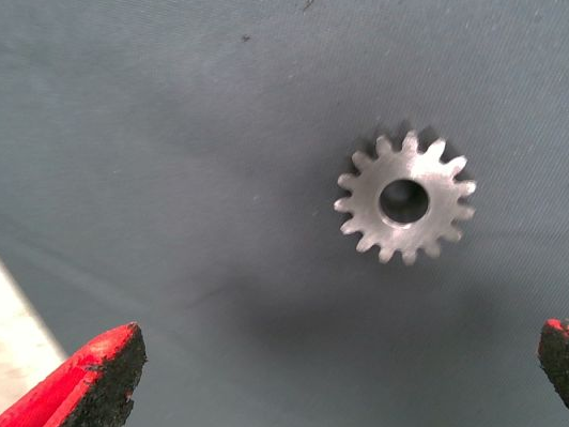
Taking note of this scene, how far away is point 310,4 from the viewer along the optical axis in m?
0.129

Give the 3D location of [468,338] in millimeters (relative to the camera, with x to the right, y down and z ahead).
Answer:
(74, 50, 158)

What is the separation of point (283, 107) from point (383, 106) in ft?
0.108

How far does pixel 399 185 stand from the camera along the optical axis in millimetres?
131

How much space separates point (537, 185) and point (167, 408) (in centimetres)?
19.8

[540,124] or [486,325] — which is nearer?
[540,124]

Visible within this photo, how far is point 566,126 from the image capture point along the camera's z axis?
0.412 feet

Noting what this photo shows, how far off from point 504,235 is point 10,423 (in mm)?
145

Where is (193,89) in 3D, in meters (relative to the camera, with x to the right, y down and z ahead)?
(-0.031, -0.042, 0.146)

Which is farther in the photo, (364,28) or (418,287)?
(418,287)

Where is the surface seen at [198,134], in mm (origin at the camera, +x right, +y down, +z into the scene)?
(-31, -28, 152)

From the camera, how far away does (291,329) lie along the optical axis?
0.577 ft

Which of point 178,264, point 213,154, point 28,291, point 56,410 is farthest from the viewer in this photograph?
point 28,291

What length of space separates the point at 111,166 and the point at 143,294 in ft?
0.192

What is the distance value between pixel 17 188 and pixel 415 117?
16.2 centimetres

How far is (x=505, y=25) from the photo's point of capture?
0.395ft

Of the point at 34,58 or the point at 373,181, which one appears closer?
the point at 373,181

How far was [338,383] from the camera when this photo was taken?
182 mm

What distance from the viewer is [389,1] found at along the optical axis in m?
0.124

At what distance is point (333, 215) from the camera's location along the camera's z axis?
15.2cm

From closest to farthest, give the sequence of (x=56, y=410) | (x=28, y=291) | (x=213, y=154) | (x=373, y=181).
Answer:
(x=56, y=410)
(x=373, y=181)
(x=213, y=154)
(x=28, y=291)

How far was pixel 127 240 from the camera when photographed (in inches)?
6.96
